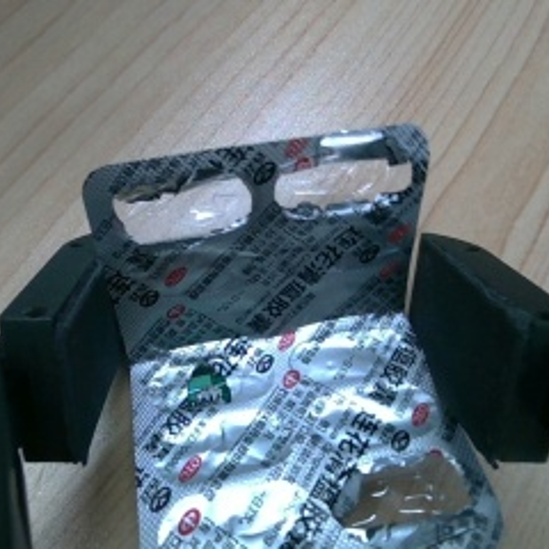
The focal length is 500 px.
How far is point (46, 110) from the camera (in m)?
0.13
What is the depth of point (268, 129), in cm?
12.6
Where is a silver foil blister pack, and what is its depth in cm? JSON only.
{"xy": [300, 451], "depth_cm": 8.2}
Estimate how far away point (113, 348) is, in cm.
8.8
